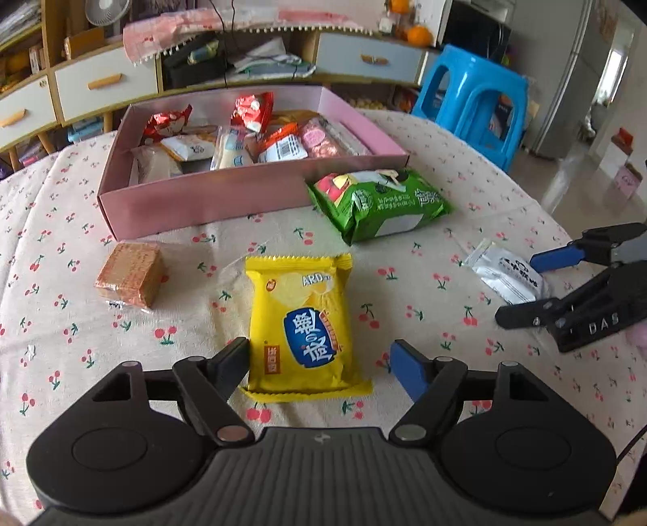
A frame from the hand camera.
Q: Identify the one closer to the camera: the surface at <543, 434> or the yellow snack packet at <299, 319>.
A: surface at <543, 434>
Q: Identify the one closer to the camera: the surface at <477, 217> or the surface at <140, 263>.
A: surface at <140, 263>
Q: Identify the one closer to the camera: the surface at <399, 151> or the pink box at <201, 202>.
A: pink box at <201, 202>
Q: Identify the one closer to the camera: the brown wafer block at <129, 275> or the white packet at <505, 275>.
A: brown wafer block
